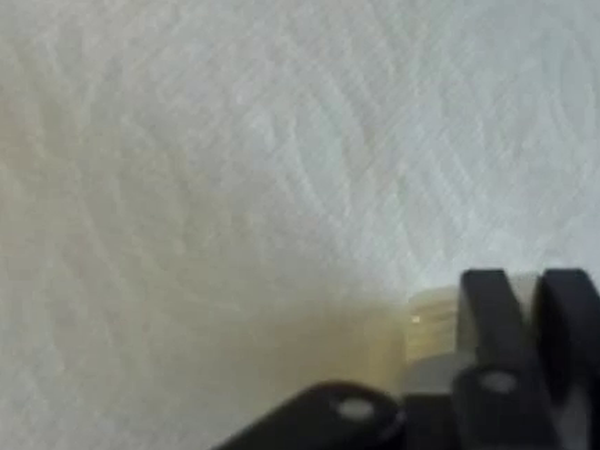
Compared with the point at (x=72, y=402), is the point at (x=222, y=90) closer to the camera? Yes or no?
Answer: no
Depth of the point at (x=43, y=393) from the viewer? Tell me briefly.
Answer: Somewhere near 151 millimeters.
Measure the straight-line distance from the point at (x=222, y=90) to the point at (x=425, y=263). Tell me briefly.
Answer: About 54 millimeters, straight-line.
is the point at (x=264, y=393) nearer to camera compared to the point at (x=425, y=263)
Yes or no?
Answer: yes
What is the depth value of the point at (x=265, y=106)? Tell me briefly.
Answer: Close to 185 millimeters.
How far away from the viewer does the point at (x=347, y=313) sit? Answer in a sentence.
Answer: Its depth is about 188 millimeters.
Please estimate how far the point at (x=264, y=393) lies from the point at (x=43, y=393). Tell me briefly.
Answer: Just about 40 millimeters.
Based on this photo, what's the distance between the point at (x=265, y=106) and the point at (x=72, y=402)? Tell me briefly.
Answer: Somewhere around 63 millimeters.
